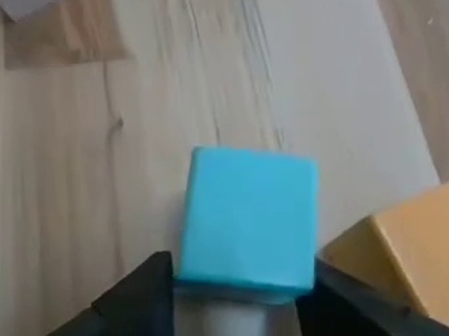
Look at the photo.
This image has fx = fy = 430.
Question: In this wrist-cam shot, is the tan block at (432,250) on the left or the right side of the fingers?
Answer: right

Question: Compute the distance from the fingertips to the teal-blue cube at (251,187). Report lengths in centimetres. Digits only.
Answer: 2.5

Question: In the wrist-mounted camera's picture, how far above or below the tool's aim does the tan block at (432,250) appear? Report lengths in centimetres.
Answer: 1.3 up

